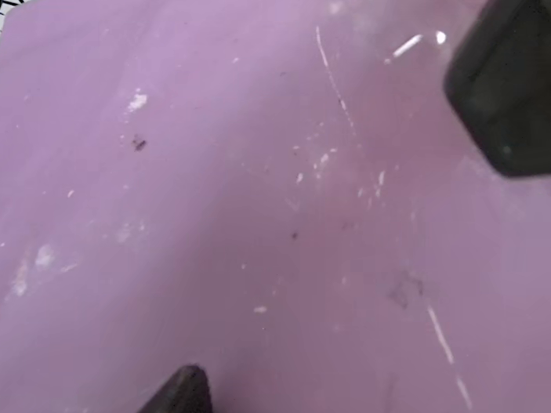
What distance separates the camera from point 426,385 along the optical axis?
82 mm

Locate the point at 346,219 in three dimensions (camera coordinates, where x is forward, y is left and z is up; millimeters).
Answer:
(102, -14, -2)

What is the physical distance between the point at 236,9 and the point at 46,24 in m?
0.08

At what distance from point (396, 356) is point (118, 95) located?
10.0 cm

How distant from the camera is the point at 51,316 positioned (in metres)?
0.14

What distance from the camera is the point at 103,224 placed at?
0.449 feet

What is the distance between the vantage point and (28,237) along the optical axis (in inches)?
5.83

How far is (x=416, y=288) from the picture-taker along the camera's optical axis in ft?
0.29

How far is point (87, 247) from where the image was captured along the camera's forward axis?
0.14m

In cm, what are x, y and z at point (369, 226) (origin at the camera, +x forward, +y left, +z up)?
(9.8, -1.8, -0.3)

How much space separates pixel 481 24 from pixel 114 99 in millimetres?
113

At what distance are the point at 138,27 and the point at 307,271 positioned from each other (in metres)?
0.09

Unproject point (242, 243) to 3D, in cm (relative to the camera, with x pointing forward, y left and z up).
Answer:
(11.7, 0.5, -0.6)

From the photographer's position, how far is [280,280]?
0.11 metres

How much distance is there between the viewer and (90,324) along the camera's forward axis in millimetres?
130

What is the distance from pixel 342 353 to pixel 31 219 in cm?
9.1

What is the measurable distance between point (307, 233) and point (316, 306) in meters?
0.01

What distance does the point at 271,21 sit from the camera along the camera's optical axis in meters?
0.13
